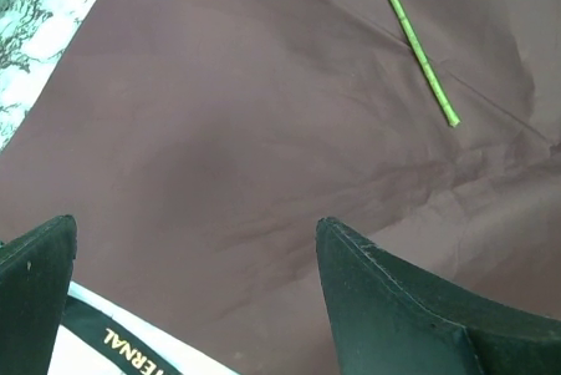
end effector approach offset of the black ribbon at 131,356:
1.5 in
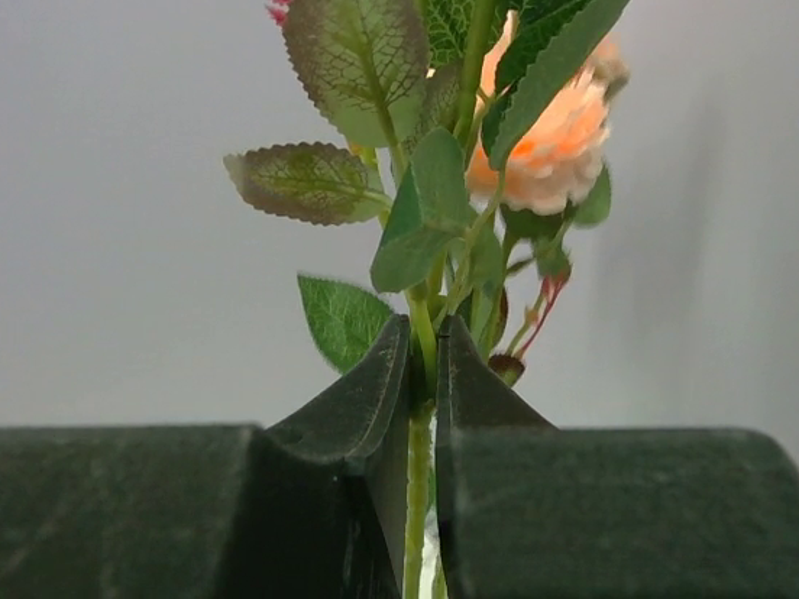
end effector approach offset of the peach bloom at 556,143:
2.5 in
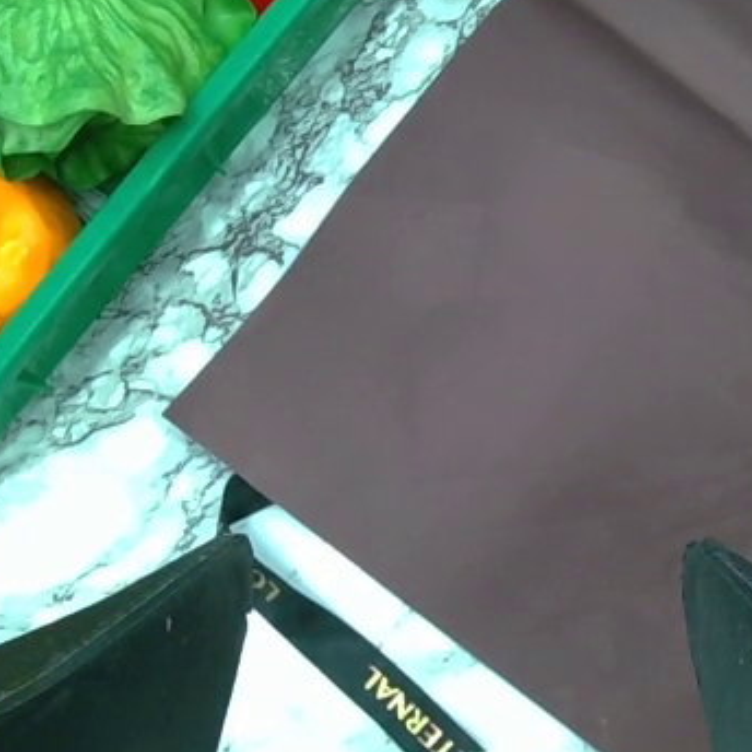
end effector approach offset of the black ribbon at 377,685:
3.3 in
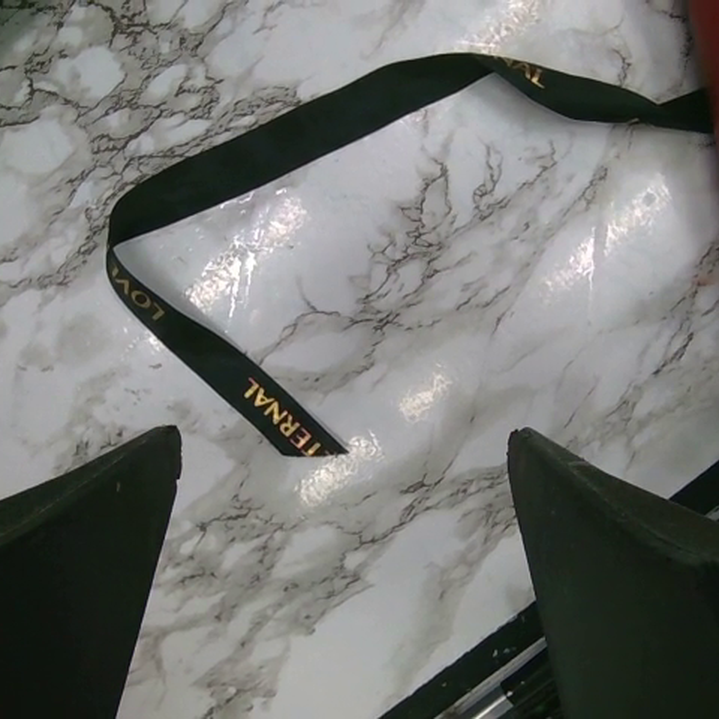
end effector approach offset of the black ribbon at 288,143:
7.1 in
